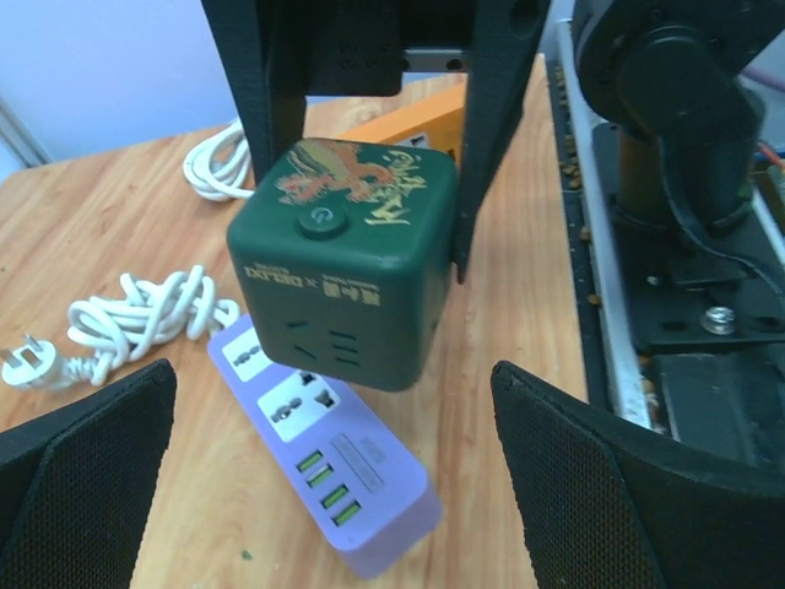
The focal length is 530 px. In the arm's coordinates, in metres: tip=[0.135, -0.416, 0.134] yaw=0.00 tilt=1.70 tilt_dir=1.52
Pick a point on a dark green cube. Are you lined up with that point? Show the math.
Dark green cube: at (342, 226)
Where the gripper would land if lowered straight down: (416, 518)
Error right in the picture ≈ 0.014 m (measured parallel to the ground, though from here the point appears left of the landing spot)
Error up in the picture ≈ 0.016 m
Picture right, in the arm's axes = (cos(yaw), sin(yaw)) = (cos(0.00), sin(0.00)) = (1.000, 0.000)
Picture up, in the arm's axes = (-sin(yaw), cos(yaw)) = (0.000, 1.000)
Move = error right × picture right + error up × picture up = 0.014 × (1.000, 0.000) + 0.016 × (0.000, 1.000) = (0.014, 0.016) m
Target = tip + move = (0.135, -0.416) + (0.014, 0.016) = (0.149, -0.400) m
Distance to move = √(0.014² + 0.016²) = 0.021 m
Lined up (within 0.02 m)? 0.021 ≥ 0.02, so no
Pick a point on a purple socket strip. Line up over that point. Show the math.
Purple socket strip: at (359, 481)
Where the gripper would land if lowered straight down: (416, 518)
Error right in the picture ≈ -0.021 m
Error up in the picture ≈ 0.015 m
Picture right, in the arm's axes = (cos(yaw), sin(yaw)) = (cos(0.00), sin(0.00)) = (1.000, 0.000)
Picture up, in the arm's axes = (-sin(yaw), cos(yaw)) = (0.000, 1.000)
Move = error right × picture right + error up × picture up = -0.021 × (1.000, 0.000) + 0.015 × (0.000, 1.000) = (-0.021, 0.015) m
Target = tip + move = (0.135, -0.416) + (-0.021, 0.015) = (0.114, -0.401) m
Distance to move = √((-0.021)² + 0.015²) = 0.026 m
Lined up before the move (within 0.02 m)? 0.026 ≥ 0.02, so no
